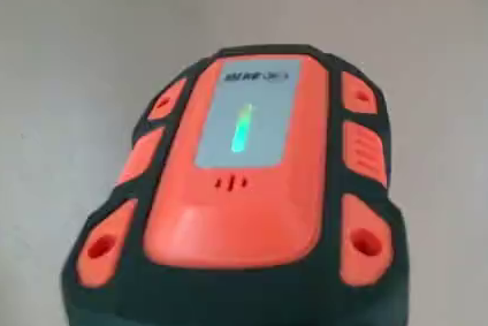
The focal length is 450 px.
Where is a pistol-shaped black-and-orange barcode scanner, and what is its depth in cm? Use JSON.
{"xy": [234, 281], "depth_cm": 7.1}
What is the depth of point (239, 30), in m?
0.283
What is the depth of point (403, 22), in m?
0.271
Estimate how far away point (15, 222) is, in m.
0.351
